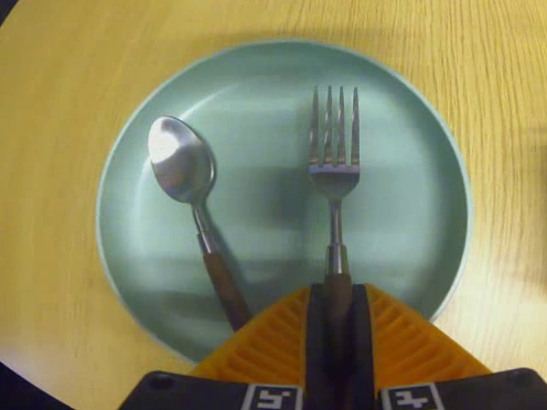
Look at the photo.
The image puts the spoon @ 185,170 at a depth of 20.4 cm.
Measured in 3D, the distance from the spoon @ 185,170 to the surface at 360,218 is 10.2 cm.
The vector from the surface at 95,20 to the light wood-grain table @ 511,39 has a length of 36.7 cm.
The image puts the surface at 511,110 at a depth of 17.4 cm.
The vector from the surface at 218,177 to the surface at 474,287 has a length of 15.6 cm.
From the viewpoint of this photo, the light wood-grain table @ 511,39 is 18.0 cm away.
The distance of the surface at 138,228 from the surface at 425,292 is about 16.1 cm.
